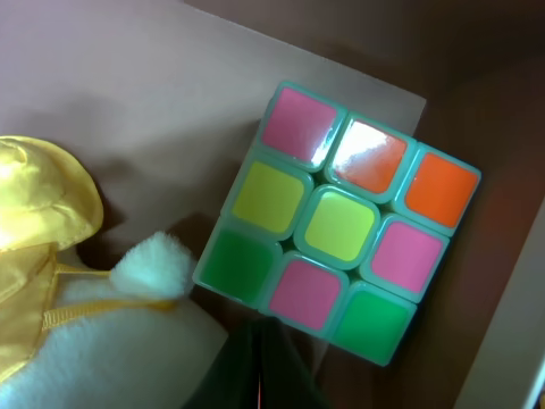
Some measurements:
**Question:** width check, the colour-tiled puzzle cube vs 0.12 metres: is it wider
Answer yes or no.
**Answer:** no

**Question:** Camera distance of the colour-tiled puzzle cube in m?
**Answer:** 0.092 metres

